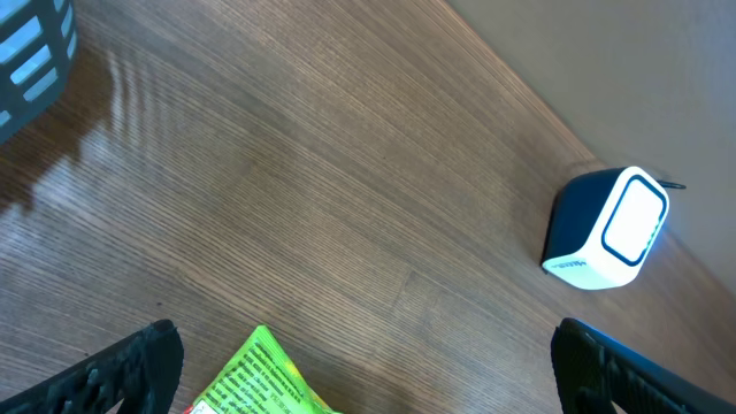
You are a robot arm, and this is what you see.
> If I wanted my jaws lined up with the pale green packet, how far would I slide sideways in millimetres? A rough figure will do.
68 mm to the left.
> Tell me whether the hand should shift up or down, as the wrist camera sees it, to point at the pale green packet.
Down.
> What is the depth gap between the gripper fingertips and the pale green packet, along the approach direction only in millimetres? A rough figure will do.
88 mm.
